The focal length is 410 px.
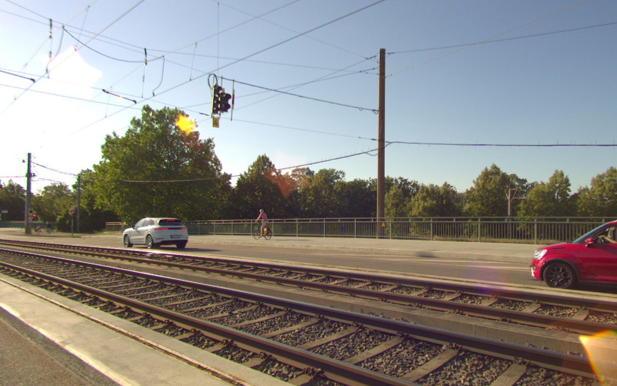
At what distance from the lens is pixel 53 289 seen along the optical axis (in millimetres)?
9264

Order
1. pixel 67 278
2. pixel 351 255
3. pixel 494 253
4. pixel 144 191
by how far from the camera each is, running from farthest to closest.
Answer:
pixel 144 191 > pixel 351 255 > pixel 494 253 > pixel 67 278

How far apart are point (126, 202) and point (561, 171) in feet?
203

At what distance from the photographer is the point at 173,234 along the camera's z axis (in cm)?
2093

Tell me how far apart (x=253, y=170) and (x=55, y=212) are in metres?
37.3

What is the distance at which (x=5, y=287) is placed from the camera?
26.0 feet

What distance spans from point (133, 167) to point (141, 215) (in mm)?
6191

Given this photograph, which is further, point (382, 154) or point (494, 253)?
point (382, 154)

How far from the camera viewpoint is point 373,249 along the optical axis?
60.3 ft

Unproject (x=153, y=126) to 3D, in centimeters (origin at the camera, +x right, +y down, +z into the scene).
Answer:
(-1816, -757, 4969)

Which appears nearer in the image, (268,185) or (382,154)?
(382,154)

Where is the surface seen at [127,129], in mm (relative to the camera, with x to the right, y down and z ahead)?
(-21110, -7246, 49641)

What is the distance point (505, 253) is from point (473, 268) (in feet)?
10.8

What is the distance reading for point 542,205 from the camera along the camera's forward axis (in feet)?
203

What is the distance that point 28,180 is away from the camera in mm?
56646

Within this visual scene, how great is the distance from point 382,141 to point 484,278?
1525 cm

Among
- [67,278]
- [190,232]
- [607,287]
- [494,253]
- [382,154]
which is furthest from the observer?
[382,154]

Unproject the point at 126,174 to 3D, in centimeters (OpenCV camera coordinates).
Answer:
(-1972, -193, 4593)

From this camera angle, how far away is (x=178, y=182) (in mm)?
44248

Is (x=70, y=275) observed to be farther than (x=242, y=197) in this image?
No

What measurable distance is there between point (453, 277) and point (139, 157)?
4204 centimetres

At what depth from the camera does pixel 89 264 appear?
38.5 ft

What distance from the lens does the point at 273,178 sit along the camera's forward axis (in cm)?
6544
